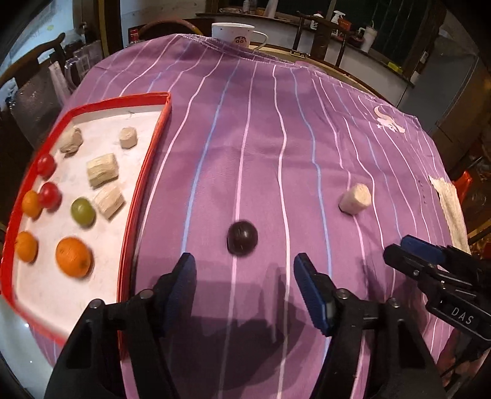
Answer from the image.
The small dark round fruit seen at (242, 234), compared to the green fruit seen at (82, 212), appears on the right side in the image.
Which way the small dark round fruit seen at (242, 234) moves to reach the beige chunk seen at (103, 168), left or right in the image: left.
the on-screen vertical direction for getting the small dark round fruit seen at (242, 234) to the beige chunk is up
